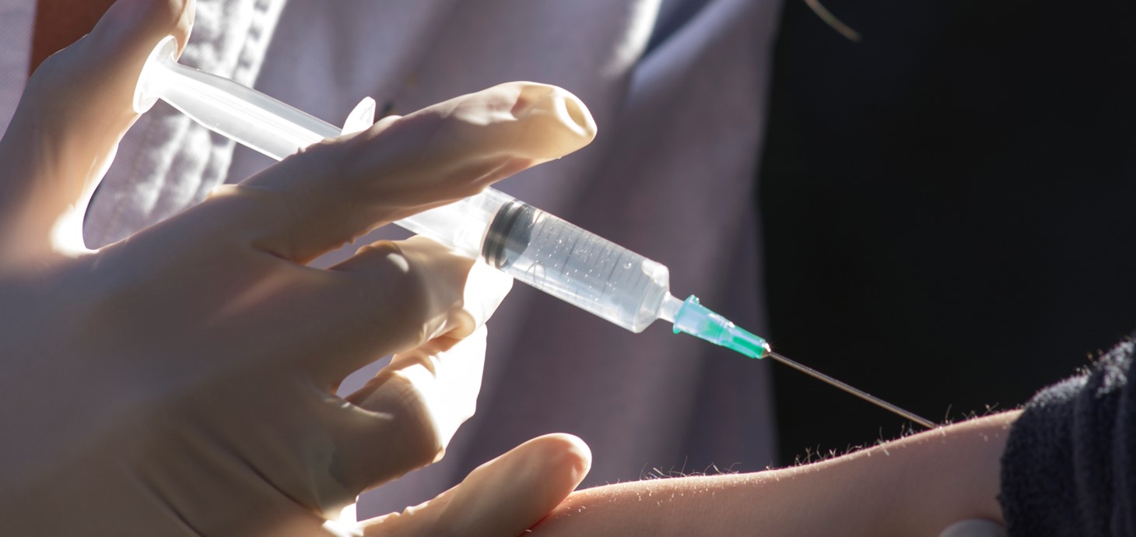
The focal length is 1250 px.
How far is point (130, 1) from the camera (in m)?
0.220
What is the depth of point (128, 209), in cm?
27.1
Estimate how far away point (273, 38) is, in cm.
29.4
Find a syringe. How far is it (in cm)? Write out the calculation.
Location: (469, 219)
Endpoints: (145, 66), (930, 423)
Size in pixels = sqrt((930 - 145)^2 + (423 - 66)^2) = 862 px
Real size: about 15.3 cm
Distance = focal length * real size / size in pixels = 1250 * 15.3 / 862 = 22.2 cm
